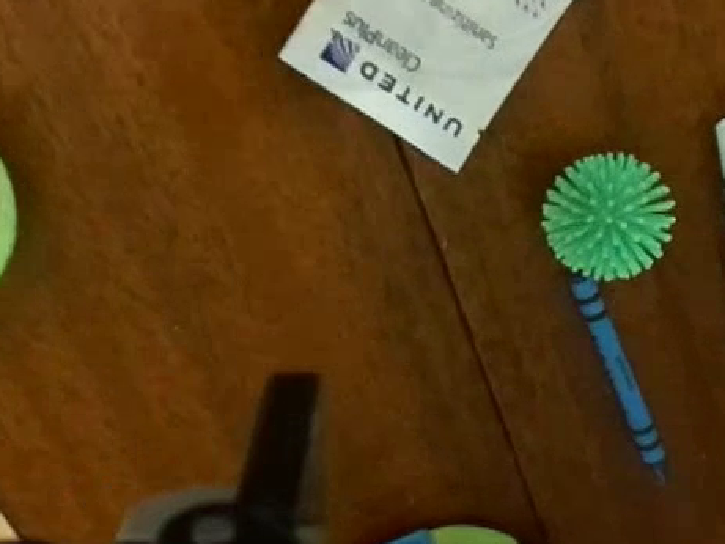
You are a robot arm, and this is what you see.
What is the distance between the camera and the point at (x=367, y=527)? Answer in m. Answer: Its depth is about 0.392 m.
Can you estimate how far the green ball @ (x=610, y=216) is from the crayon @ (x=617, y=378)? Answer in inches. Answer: The distance is about 2.5 in.
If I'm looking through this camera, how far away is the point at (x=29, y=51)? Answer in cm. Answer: Approximately 33.1 cm.
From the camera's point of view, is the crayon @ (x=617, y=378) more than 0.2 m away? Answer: Yes.
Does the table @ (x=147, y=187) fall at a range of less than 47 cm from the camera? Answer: Yes.
